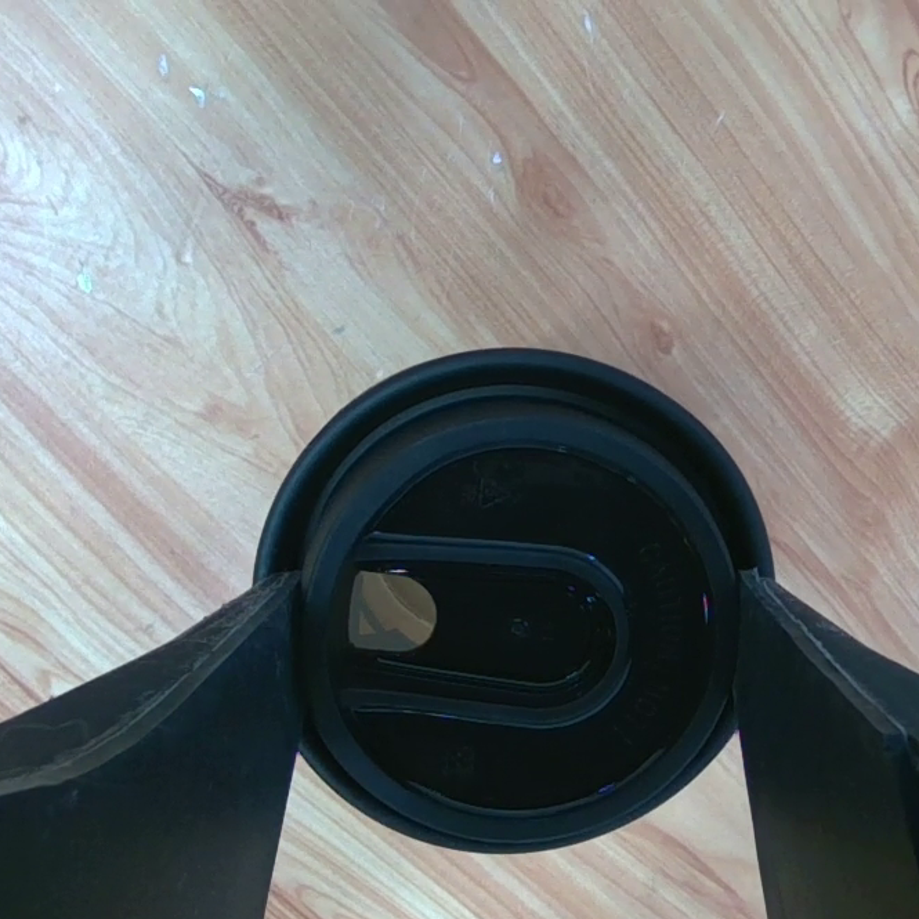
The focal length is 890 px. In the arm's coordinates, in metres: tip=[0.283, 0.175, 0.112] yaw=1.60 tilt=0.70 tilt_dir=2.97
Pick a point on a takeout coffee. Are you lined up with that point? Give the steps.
Takeout coffee: at (514, 622)
Going straight down, the gripper lands at: (511, 596)
Error right in the picture ≈ -0.001 m
Error up in the picture ≈ -0.003 m
Picture right, in the arm's axes = (cos(yaw), sin(yaw)) = (cos(1.60), sin(1.60)) = (-0.029, 1.000)
Picture up, in the arm's axes = (-sin(yaw), cos(yaw)) = (-1.000, -0.029)
Move = error right · picture right + error up · picture up = -0.001 · (-0.029, 1.000) + (-0.003) · (-1.000, -0.029) = (0.003, -0.001) m
New position = tip + move = (0.283, 0.175) + (0.003, -0.001) = (0.286, 0.174) m
Distance to move = √(0.003² + (-0.001)²) = 0.003 m
Lined up (within 0.02 m)? 0.003 < 0.02, so yes
